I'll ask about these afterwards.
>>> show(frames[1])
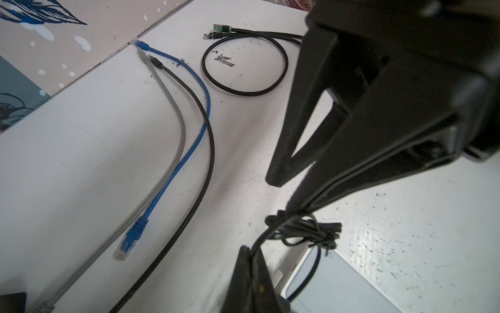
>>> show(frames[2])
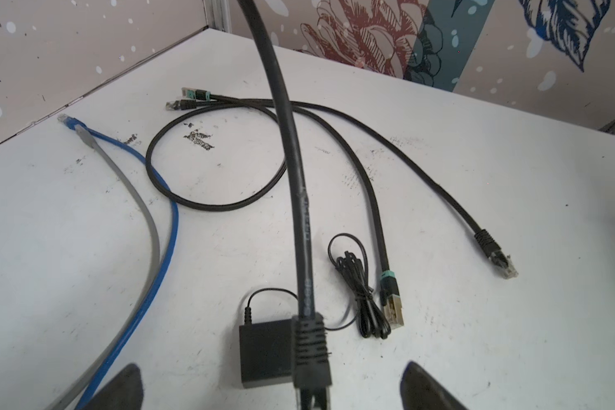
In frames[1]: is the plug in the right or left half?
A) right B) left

B

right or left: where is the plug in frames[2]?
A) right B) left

A

